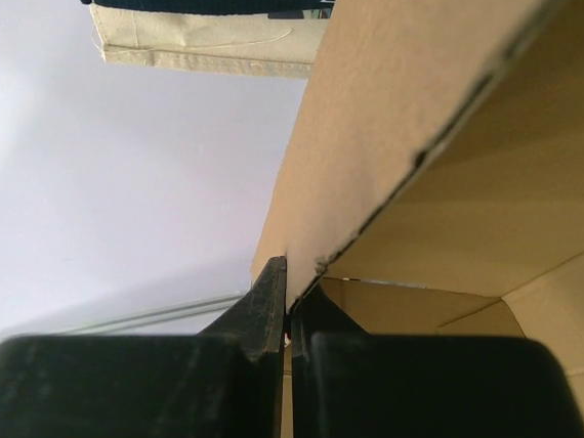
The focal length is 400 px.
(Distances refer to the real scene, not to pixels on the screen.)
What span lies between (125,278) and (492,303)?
2.601 feet

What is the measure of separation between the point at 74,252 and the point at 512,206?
789 mm

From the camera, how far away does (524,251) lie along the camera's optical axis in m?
0.225

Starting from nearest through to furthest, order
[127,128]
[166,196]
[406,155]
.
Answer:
[406,155], [127,128], [166,196]

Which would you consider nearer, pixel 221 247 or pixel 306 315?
pixel 306 315

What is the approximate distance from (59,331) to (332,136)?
3.589 ft

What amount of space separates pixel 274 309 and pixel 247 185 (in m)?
0.660

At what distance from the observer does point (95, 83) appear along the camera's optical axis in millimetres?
526

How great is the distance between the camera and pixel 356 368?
1.29 inches

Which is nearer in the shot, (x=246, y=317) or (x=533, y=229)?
(x=246, y=317)

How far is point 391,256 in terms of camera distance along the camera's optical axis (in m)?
0.230

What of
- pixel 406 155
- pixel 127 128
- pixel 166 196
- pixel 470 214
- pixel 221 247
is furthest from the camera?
pixel 221 247

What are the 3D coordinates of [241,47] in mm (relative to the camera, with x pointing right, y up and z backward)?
(-35, 120, -280)

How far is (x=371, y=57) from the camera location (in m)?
0.091

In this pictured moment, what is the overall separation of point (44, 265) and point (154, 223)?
23.7 cm

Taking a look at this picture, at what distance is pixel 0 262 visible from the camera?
0.744m

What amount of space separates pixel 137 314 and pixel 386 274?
90.1 centimetres

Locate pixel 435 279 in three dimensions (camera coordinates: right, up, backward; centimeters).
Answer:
(9.2, -3.9, -25.5)

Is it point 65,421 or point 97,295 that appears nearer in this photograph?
point 65,421

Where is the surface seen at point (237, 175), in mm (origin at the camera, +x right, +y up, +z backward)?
(-98, 78, -721)

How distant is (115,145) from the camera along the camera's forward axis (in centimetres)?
60.8

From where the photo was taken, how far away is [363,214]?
2.98 inches

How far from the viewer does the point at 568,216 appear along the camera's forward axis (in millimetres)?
196
